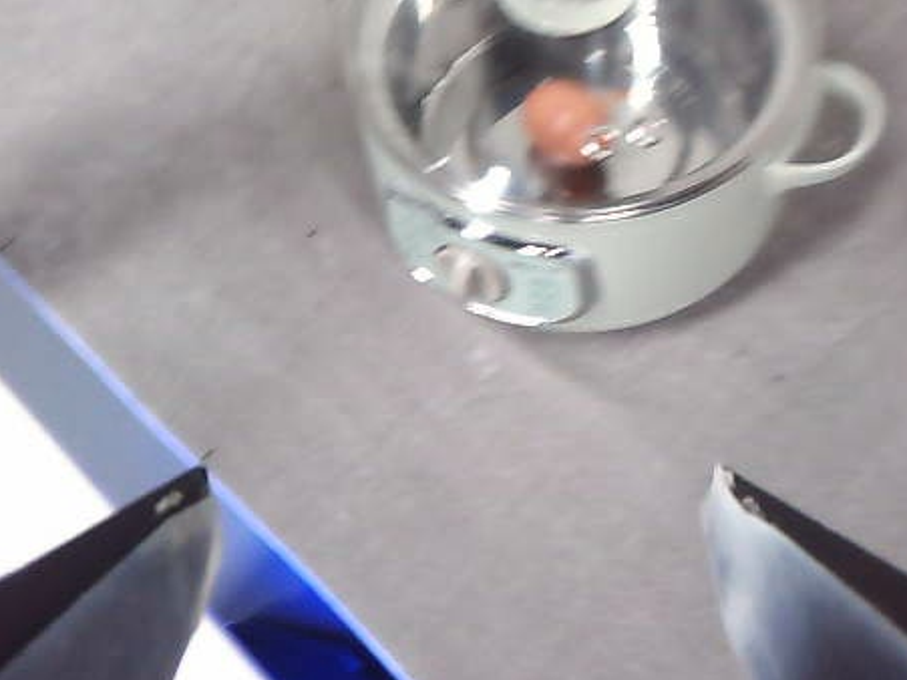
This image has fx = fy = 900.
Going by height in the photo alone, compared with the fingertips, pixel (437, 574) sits lower.
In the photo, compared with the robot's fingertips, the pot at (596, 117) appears higher.
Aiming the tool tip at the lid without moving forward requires 56 mm right and 44 mm up.
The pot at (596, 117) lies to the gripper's right.
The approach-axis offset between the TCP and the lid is 332 mm.
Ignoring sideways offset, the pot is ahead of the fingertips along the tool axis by 334 mm.
